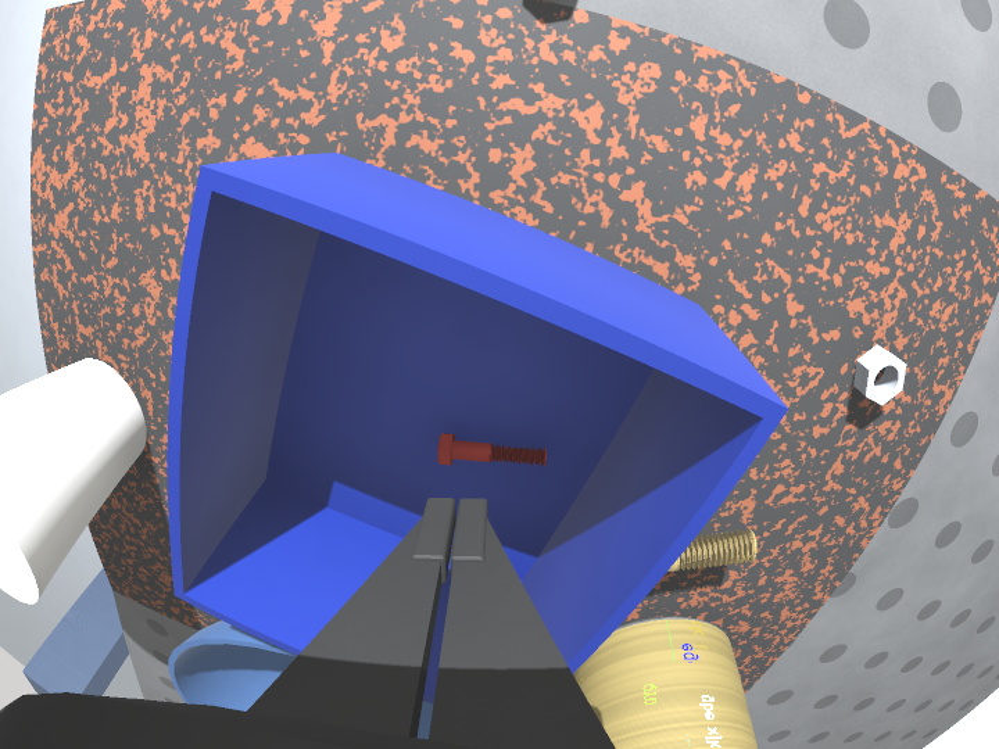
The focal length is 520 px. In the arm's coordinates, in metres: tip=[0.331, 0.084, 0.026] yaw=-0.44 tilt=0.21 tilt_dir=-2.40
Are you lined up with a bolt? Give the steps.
Bolt: pixel (484, 452)
Going straight down, the gripper lands at: (477, 428)
Gap right in the image ≈ 0.004 m
Gap up in the image ≈ -0.004 m
Image right, in the arm's axes = (cos(yaw), sin(yaw)) = (cos(-0.44), sin(-0.44)) = (0.905, -0.426)
Image up, in the arm's axes = (-sin(yaw), cos(yaw)) = (0.426, 0.905)
Move = gap right · image right + gap up · image up = 0.004 · (0.905, -0.426) + (-0.004) · (0.426, 0.905) = (0.002, -0.005) m
Goal = tip + move = (0.331, 0.084) + (0.002, -0.005) = (0.333, 0.079) m
Distance to move = √(0.002² + (-0.005)²) = 0.005 m
Lined up (within 0.02 m)? 0.005 < 0.02, so yes
